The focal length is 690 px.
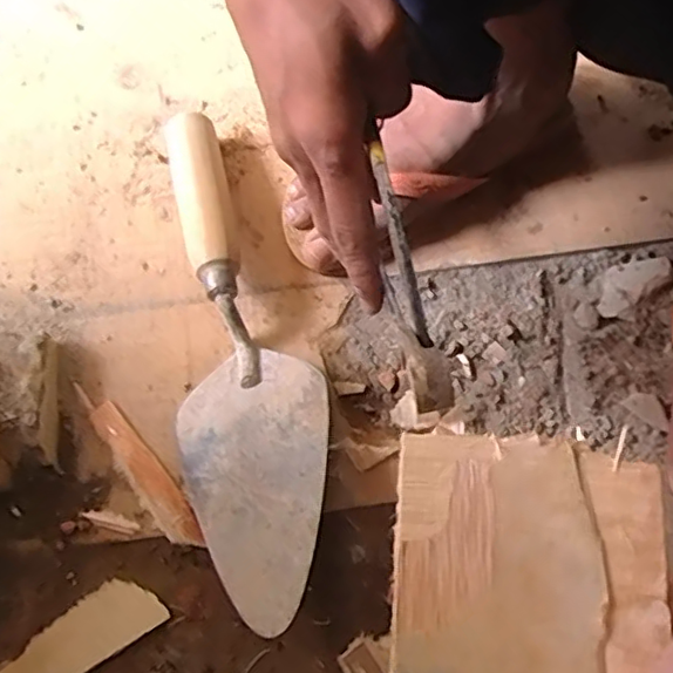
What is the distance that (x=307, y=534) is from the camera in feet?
1.16

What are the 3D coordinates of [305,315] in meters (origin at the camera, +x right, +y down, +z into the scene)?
(-0.020, -0.013, 0.446)

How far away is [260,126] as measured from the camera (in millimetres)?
500

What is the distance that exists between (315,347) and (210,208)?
109 millimetres

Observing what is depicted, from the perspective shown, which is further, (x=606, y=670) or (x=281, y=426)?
(x=281, y=426)

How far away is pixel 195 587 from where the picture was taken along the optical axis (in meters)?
0.39

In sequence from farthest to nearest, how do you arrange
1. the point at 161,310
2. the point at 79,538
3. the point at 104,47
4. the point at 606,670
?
the point at 104,47, the point at 161,310, the point at 79,538, the point at 606,670

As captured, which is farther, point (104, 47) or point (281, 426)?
point (104, 47)

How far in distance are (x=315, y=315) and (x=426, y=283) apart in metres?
0.08

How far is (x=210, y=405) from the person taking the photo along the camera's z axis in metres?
0.41

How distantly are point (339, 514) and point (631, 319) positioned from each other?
0.760 ft

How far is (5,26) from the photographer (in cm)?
52.9

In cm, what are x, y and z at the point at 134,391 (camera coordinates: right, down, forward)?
(-12.6, 3.4, 42.7)

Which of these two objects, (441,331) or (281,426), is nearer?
(281,426)

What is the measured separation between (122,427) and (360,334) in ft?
0.52

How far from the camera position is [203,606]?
0.38 metres

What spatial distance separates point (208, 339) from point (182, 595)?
0.15 metres

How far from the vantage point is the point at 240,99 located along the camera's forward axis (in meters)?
0.51

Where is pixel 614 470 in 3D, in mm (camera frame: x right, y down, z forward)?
(95, 46, 233)

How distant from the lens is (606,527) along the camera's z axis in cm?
22.9

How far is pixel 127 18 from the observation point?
0.54 meters

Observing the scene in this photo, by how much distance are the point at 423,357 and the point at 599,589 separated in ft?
0.31

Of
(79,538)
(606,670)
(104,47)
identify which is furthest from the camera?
(104,47)
